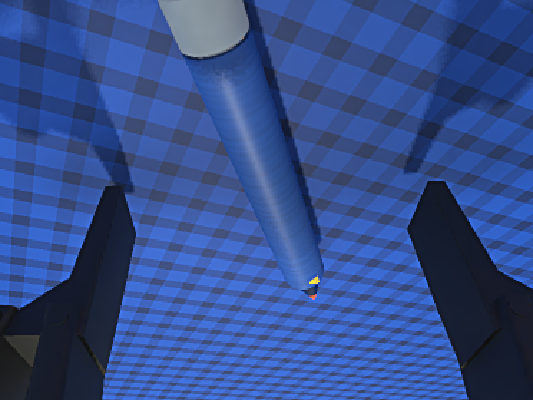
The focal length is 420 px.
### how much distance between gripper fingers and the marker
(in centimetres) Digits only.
4.4

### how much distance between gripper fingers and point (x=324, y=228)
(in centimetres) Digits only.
3.9

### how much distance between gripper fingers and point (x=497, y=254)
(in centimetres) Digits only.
11.6

